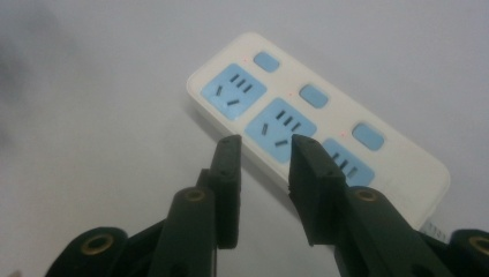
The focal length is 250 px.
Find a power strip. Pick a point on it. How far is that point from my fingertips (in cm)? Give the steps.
Where the fingertips would meet: pixel (263, 153), depth ≈ 11.2 cm
Power strip: pixel (260, 95), depth ≈ 16.9 cm
Ahead = object depth - fingertip depth = 16.9 - 11.2 = 5.7 cm
Right of the fingertips ≈ 0.2 cm
Down from the fingertips ≈ -3.5 cm
Total distance = sqrt(ahead^2 + right^2 + down^2) = sqrt(5.7^2 + 0.2^2 + (-3.5)^2) = 6.7 cm
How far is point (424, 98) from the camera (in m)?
0.19
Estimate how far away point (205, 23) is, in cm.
23.4
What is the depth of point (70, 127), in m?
0.20
